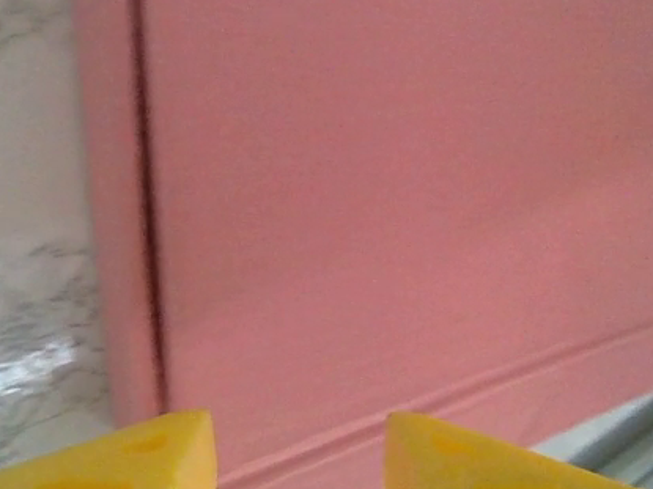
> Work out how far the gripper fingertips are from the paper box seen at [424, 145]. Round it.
10 cm
